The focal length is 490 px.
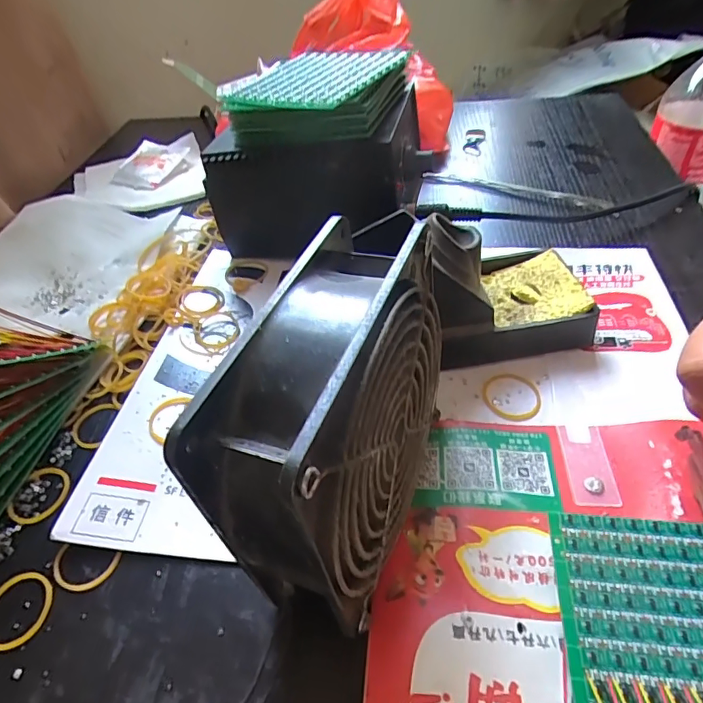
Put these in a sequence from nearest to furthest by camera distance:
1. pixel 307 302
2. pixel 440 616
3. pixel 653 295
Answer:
pixel 307 302
pixel 440 616
pixel 653 295

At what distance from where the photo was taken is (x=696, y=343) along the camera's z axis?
0.196 m

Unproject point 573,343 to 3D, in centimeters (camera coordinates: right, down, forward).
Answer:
(12.9, -0.5, 28.6)

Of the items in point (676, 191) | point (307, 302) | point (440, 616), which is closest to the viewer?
point (307, 302)

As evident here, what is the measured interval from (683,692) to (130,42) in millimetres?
939

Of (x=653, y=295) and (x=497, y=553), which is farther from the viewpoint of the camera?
(x=653, y=295)

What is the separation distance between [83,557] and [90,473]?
1.62 inches

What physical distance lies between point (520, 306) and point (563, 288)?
0.088 ft

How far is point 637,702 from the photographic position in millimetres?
168

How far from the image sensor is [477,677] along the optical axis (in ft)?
0.583

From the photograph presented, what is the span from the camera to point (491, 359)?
28.7 centimetres

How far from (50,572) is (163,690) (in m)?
0.080

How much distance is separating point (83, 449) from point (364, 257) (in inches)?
7.79

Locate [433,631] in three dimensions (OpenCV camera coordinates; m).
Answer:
(0.032, 0.109, 0.190)

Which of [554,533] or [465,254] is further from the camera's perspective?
[465,254]

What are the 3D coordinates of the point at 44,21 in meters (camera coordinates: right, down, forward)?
(-0.280, -0.301, 0.446)

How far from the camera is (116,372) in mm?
308

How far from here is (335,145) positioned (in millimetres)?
305

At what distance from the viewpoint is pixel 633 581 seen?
0.192 meters

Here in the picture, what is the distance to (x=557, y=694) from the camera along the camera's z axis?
0.578 ft

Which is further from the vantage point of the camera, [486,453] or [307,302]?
[486,453]

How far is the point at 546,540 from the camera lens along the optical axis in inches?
8.35

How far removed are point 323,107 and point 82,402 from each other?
0.743ft
